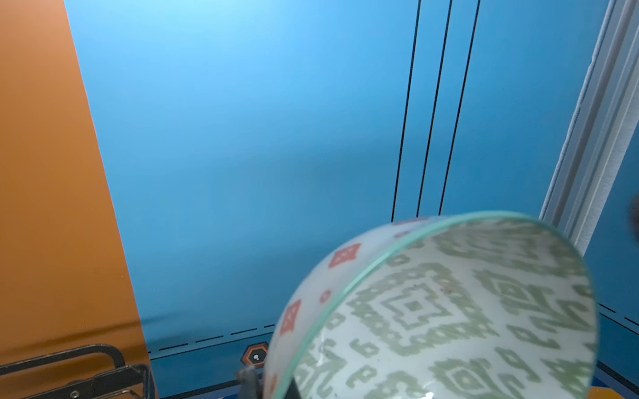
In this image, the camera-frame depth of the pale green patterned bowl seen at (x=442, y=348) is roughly 0.135 metres.
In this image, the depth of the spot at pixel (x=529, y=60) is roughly 0.414 metres.
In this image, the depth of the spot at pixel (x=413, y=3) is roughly 0.333 metres.
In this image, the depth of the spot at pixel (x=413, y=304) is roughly 0.133 metres.
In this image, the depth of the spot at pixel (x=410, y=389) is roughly 0.133 metres.
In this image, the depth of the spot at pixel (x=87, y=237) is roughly 0.267 metres.
